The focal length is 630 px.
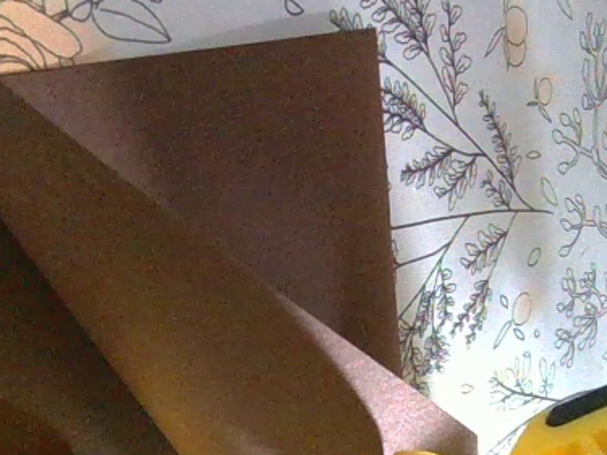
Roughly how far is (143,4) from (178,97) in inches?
0.55

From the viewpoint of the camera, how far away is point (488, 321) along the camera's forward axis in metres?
0.159

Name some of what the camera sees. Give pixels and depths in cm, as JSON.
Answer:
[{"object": "sheet", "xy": [229, 143], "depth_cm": 9.9}]

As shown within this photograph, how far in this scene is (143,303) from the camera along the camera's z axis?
0.087 m

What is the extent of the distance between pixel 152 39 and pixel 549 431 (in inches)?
4.56

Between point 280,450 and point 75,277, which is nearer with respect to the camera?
point 75,277

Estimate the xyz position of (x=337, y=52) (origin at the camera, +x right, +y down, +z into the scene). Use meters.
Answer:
(0.006, -0.031, 0.115)

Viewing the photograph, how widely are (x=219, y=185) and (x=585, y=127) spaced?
124mm

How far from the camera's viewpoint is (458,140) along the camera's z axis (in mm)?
143

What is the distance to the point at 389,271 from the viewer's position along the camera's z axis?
0.130m

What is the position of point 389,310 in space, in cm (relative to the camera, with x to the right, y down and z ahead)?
(1.7, 1.7, 13.1)

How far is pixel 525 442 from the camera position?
142 millimetres

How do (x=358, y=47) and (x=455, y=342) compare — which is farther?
(x=455, y=342)

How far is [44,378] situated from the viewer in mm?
82

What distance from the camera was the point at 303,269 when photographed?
0.112 metres

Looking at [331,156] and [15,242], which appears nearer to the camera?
[15,242]

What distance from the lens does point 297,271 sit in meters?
0.112
